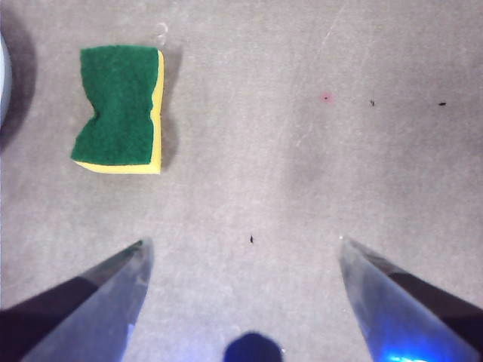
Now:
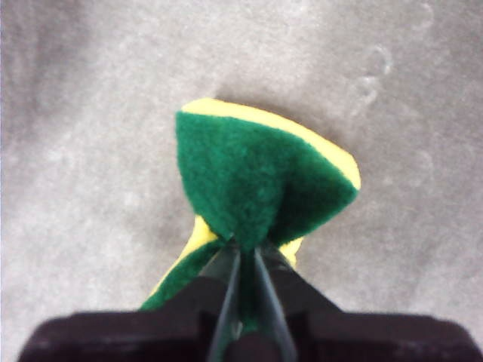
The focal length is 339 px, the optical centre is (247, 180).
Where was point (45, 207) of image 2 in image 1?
[33, 137]
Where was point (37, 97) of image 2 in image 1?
[22, 91]
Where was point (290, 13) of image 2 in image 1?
[121, 22]
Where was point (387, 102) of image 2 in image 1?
[170, 42]
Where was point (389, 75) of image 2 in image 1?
[168, 31]
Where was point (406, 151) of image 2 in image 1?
[184, 58]
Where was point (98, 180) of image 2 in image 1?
[55, 117]
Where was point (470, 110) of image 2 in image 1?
[204, 34]
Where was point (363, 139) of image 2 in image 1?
[165, 60]
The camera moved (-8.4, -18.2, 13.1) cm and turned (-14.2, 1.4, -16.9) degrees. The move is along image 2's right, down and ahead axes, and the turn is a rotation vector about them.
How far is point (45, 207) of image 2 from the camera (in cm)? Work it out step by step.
In image 1: (33, 137)
Lens distortion: small
With the camera's turn undone = (33, 137) rotated by (14.2, -1.4, 16.9) degrees = (38, -24)
Disparity in y = -24 - 207 = -231 px
Pixels from centre = -24 - 180 = -204 px
Depth = (focal length * move down - pixels from centre * move ahead) / disparity = (339 * (-18.2) - (-204) * 13.1) / (-231) = (-6169.8 - (-2672.4)) / (-231) = -3497.4 / (-231) = 15.1 cm
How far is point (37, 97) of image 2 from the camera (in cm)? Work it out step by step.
In image 1: (22, 91)
Lens distortion: small
With the camera's turn undone = (22, 91) rotated by (14.2, -1.4, 16.9) degrees = (33, -85)
Disparity in y = -85 - 97 = -182 px
Pixels from centre = -85 - 180 = -265 px
Depth = (focal length * move down - pixels from centre * move ahead) / disparity = (339 * (-18.2) - (-265) * 13.1) / (-182) = (-6169.8 - (-3471.5)) / (-182) = -2698.3 / (-182) = 14.8 cm
